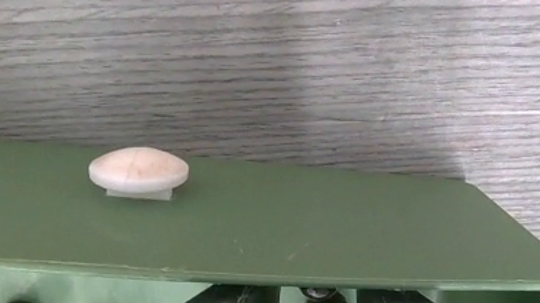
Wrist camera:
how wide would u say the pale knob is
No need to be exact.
approximately 1 cm
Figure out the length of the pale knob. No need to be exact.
approximately 2 cm
